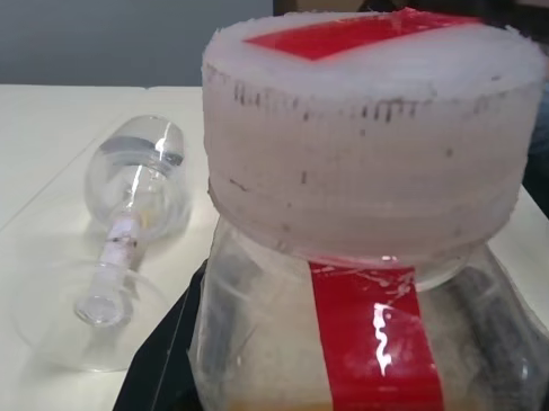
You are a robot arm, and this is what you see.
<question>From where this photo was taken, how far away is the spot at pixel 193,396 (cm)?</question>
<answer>6.2 centimeters from the camera.</answer>
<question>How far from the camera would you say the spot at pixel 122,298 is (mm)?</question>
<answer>The depth is 227 millimeters.</answer>
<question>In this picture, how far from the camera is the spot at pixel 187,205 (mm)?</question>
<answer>357 millimeters, roughly.</answer>
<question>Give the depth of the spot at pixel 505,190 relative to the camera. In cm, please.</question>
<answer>6.2 centimeters, roughly.</answer>
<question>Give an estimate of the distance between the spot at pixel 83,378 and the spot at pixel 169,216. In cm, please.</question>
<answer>About 11.9 centimeters apart.</answer>
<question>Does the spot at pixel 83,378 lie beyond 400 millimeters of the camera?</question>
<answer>no</answer>
